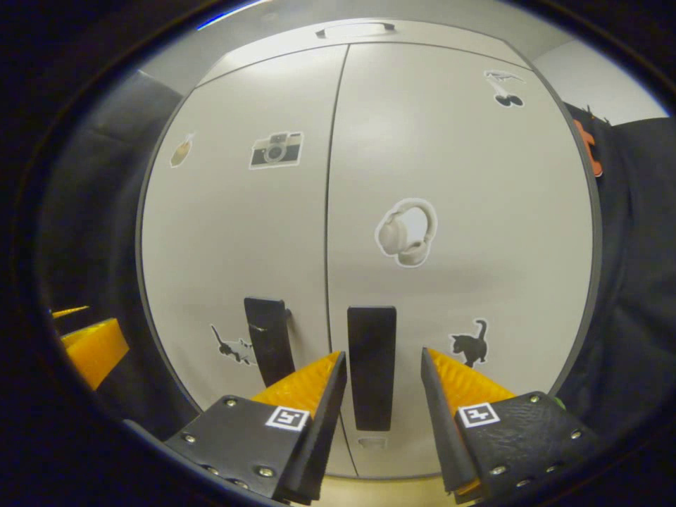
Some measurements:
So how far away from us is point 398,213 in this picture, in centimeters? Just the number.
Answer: 15.6
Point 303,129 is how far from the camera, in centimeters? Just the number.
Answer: 17.0
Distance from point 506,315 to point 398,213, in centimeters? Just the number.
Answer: 13.2
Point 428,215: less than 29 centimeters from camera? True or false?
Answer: True.
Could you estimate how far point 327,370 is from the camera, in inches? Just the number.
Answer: 4.6
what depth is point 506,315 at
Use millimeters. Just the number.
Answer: 141
